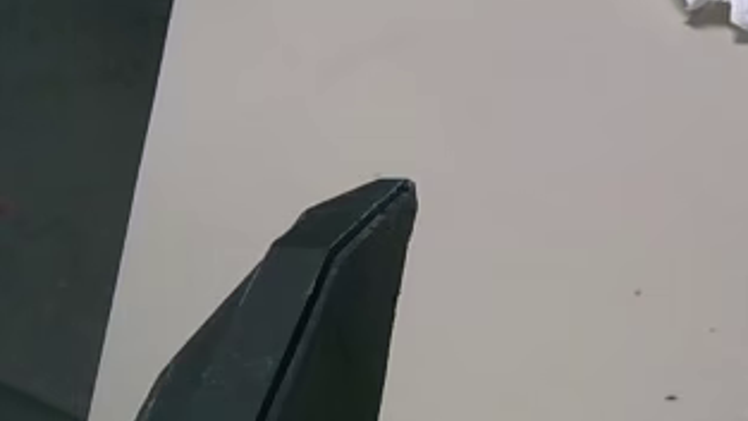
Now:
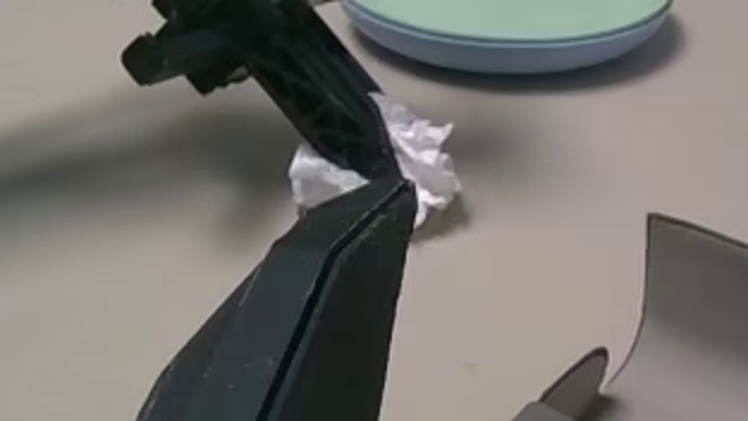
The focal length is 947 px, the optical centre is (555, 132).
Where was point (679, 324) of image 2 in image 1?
out of view
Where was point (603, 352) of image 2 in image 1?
out of view
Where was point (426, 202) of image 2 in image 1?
out of view
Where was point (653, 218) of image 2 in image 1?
out of view
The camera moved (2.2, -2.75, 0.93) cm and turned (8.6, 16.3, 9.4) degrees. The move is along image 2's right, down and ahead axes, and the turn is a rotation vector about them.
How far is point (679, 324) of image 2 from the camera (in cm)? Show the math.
In image 1: out of view, so can't triangulate
Depth by eye: about 28.8 cm
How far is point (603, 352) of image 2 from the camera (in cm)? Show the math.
In image 1: out of view, so can't triangulate
Depth by eye: about 27.0 cm
